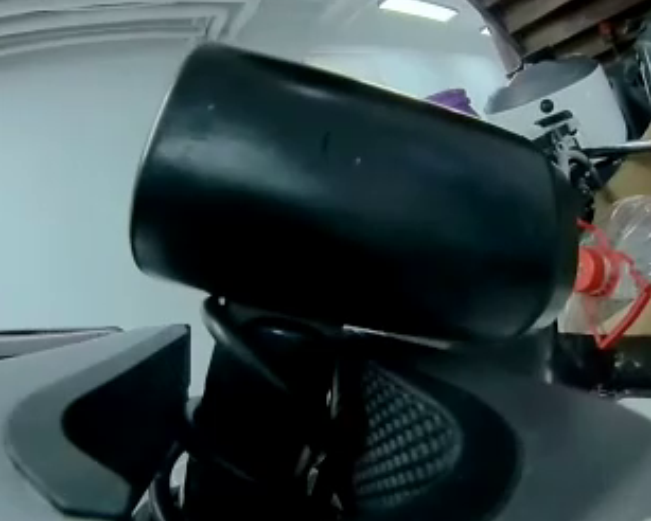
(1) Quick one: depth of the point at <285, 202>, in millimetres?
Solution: About 67 millimetres.
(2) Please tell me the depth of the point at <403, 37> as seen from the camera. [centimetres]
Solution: That's 309.8 centimetres.
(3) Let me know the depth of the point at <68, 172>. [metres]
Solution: It's 1.449 metres away.
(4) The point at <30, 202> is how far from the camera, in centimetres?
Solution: 133.9 centimetres from the camera.
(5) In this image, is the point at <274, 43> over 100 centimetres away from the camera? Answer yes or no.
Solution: Yes.
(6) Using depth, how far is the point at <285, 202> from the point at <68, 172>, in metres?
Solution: Somewhere around 2.074 metres.
